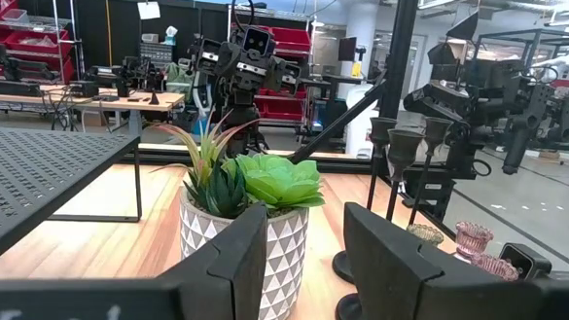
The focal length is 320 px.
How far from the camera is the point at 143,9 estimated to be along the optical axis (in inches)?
183.99

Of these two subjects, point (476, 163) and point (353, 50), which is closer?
point (476, 163)

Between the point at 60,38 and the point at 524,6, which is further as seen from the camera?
the point at 60,38

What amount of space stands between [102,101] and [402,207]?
1.910 m

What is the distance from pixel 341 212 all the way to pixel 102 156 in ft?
1.334

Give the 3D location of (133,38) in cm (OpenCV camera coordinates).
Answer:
(-226.7, -182.7, 468.7)

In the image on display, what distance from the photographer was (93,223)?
46.8 cm

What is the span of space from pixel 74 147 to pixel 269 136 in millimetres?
4334

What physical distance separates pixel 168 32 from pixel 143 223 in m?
4.920

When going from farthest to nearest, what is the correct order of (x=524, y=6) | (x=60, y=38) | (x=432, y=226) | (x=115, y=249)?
1. (x=60, y=38)
2. (x=524, y=6)
3. (x=432, y=226)
4. (x=115, y=249)

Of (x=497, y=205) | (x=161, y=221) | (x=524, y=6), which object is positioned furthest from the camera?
(x=524, y=6)

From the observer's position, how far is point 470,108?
2.702 ft

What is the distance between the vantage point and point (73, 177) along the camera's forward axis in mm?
291

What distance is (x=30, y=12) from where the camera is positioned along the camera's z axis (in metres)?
4.411

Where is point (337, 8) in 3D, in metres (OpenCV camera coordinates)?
(0.748, -2.125, 4.438)

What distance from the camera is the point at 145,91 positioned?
2.352m

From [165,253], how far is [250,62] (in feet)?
1.164

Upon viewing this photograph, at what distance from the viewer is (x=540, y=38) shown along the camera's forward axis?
11.898 ft

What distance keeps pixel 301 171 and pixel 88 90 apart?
2.104 metres

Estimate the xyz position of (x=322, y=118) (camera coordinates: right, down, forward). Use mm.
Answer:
(536, -593, 4502)

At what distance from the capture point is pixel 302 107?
15.804 ft

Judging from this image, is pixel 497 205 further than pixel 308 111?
No

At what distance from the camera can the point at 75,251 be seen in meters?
0.399
